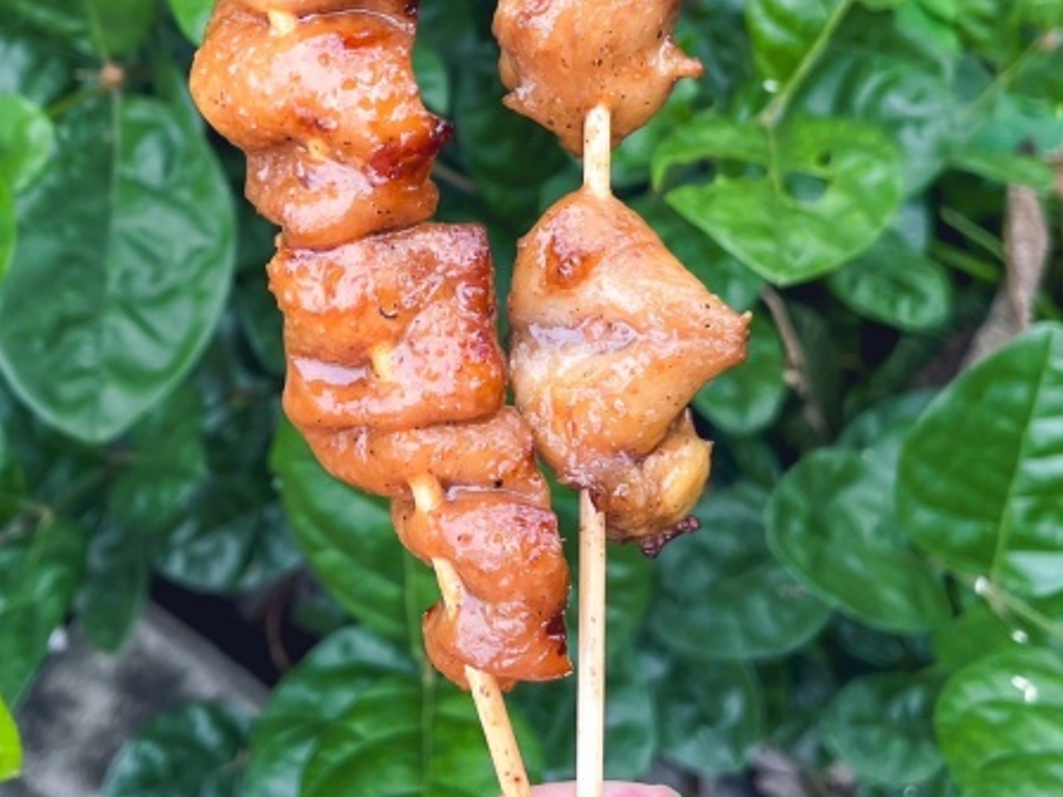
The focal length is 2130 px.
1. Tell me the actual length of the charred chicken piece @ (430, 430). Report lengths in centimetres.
5.3 cm
